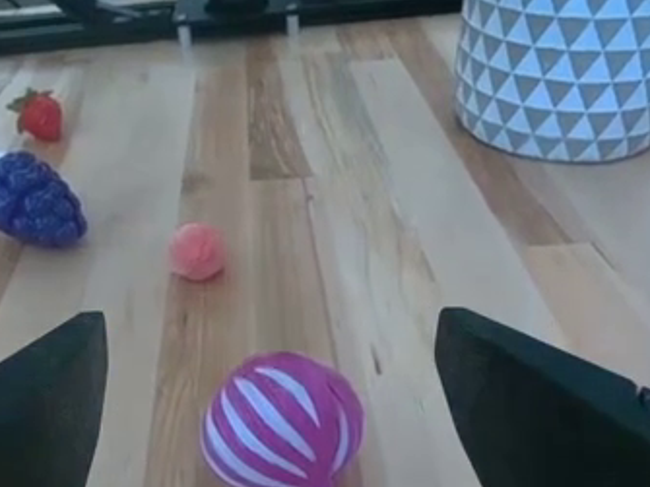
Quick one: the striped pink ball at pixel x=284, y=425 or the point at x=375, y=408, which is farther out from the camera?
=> The point at x=375, y=408
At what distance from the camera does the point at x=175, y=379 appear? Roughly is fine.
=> 10 in
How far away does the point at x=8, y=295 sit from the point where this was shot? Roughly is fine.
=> 12 in
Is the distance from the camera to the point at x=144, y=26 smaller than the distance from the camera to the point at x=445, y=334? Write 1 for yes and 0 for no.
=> 0
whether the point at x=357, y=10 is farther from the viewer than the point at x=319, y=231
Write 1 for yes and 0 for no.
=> 1
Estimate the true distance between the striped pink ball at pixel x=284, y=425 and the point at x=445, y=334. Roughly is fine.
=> 4 in
